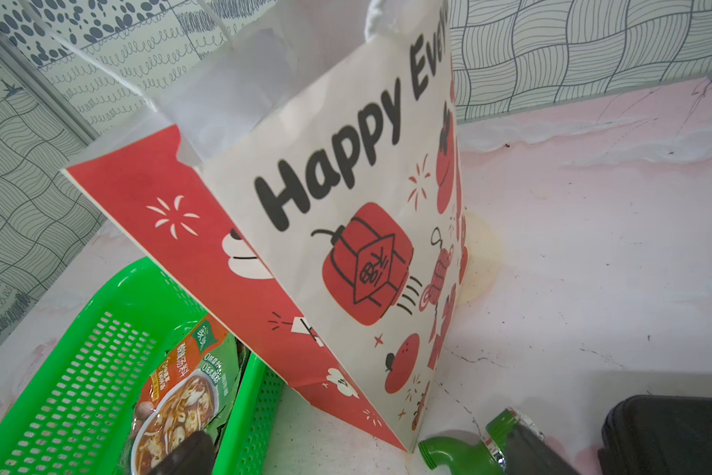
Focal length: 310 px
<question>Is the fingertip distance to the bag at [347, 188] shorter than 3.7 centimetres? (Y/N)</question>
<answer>N</answer>
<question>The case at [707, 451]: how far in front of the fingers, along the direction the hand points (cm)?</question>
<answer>4.5</answer>
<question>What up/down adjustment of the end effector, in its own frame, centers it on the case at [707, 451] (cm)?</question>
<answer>down by 6.8</answer>
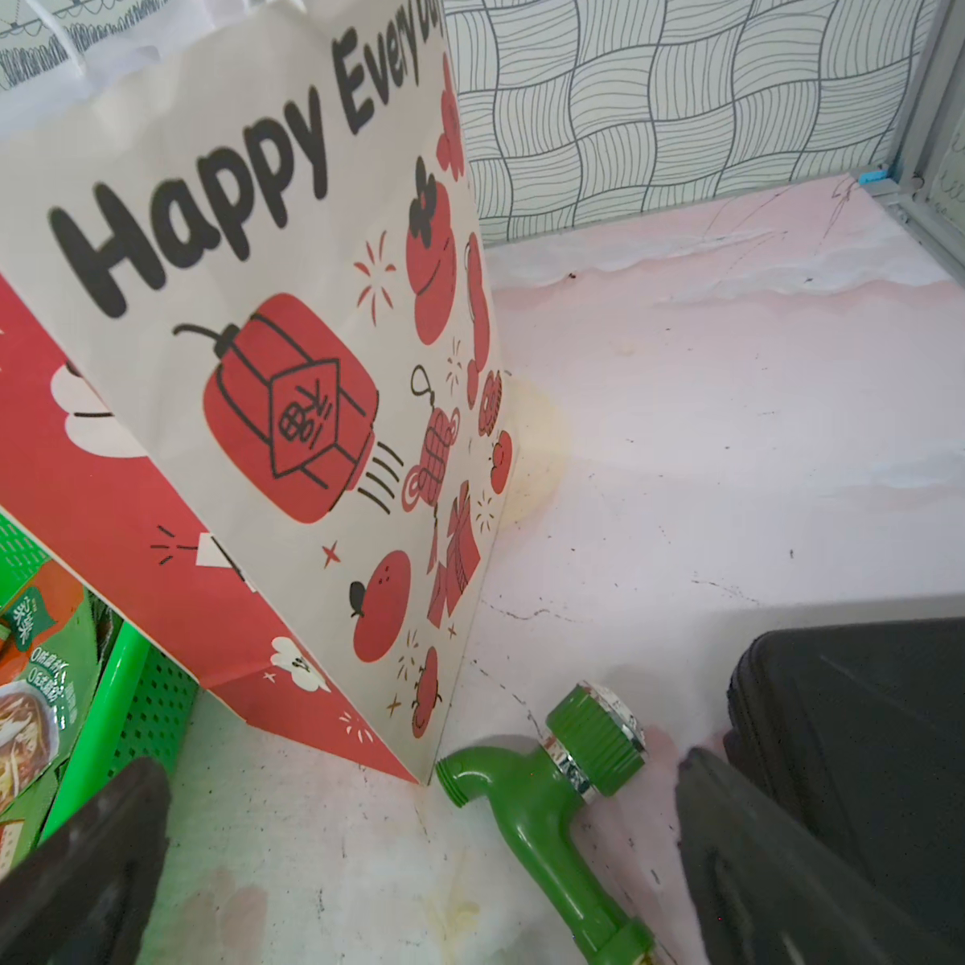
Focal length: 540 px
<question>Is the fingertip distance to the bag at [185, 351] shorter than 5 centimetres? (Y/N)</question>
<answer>N</answer>
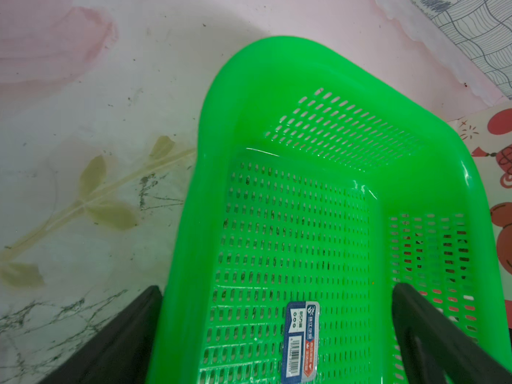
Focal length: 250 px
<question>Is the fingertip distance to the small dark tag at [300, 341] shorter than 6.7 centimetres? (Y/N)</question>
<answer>N</answer>
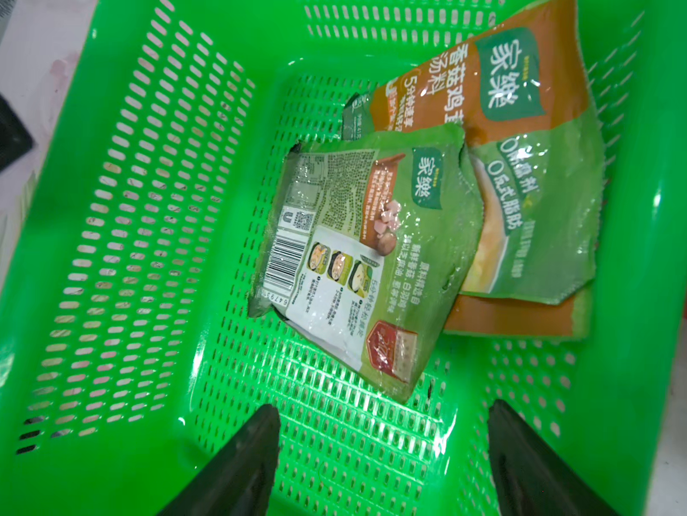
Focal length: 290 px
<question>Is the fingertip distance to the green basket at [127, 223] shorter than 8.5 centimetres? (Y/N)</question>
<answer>N</answer>
